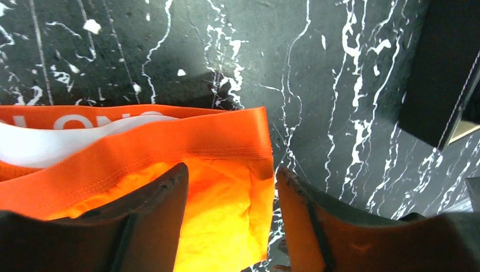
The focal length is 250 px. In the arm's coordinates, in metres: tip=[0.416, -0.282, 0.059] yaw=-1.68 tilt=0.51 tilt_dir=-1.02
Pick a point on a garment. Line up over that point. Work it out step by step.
Garment: at (217, 140)
Going straight down, the gripper lands at: (231, 167)
Offset right in the picture ≈ -0.008 m
Offset up in the picture ≈ 0.020 m
Picture right, in the arm's axes = (cos(yaw), sin(yaw)) = (cos(-1.68), sin(-1.68)) = (-0.109, -0.994)
Picture up, in the arm's axes = (-sin(yaw), cos(yaw)) = (0.994, -0.109)
Move = offset right × picture right + offset up × picture up = -0.008 × (-0.109, -0.994) + 0.020 × (0.994, -0.109) = (0.021, 0.006) m
New position = tip + move = (0.416, -0.282) + (0.021, 0.006) = (0.437, -0.276) m
Distance to move = √(0.021² + 0.006²) = 0.022 m
Already lined up (within 0.02 m)? 0.022 ≥ 0.02, so no
